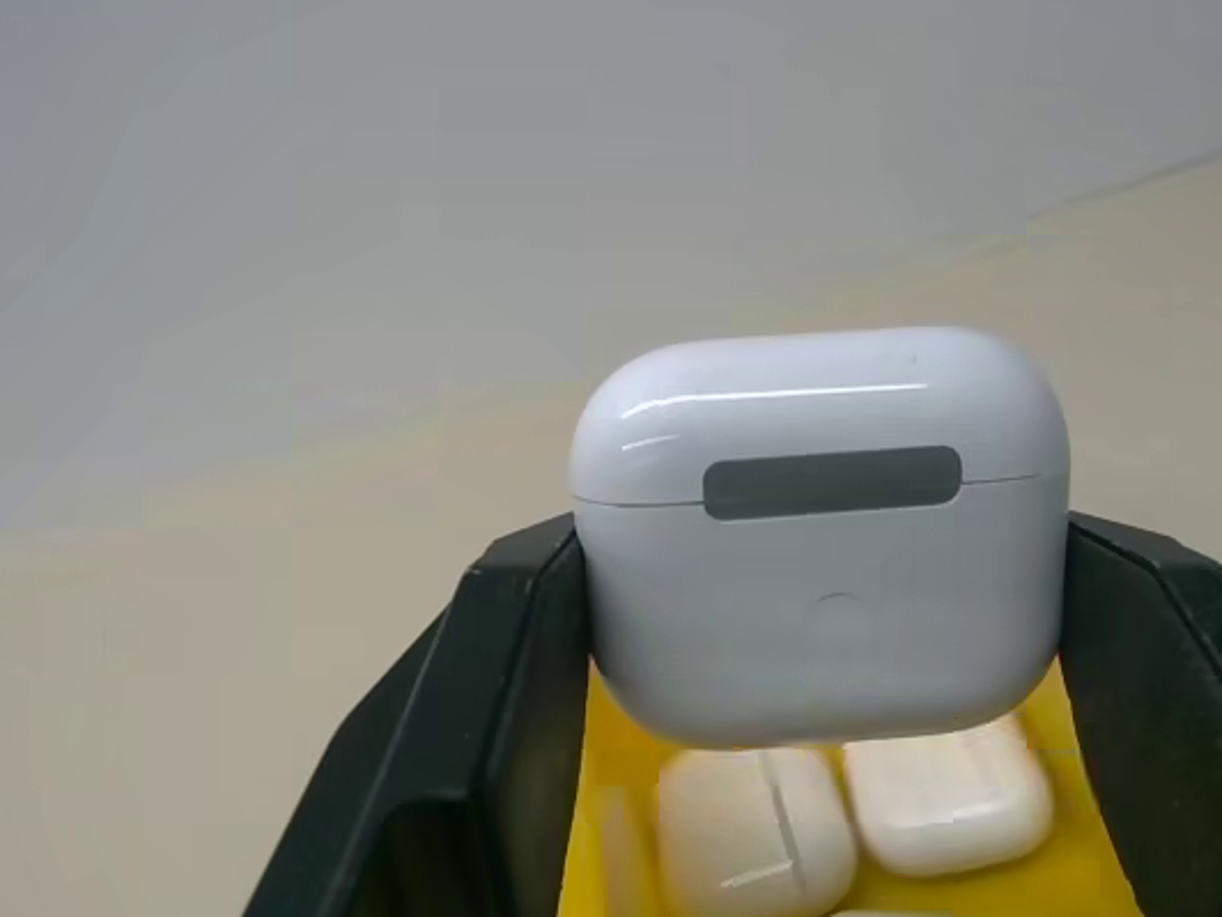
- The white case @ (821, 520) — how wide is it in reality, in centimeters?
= 4.7
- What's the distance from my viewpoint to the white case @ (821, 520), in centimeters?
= 8.6
